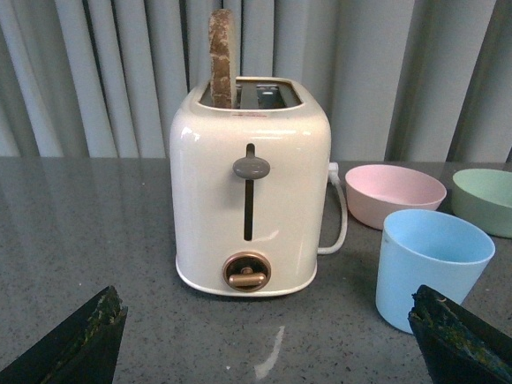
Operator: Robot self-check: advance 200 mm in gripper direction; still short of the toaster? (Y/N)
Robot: N
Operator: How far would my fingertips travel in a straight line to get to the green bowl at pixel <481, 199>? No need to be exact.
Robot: 406 mm
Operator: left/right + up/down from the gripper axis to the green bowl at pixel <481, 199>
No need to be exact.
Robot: right by 278 mm, down by 111 mm
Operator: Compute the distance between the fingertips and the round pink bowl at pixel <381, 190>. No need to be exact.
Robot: 439 mm
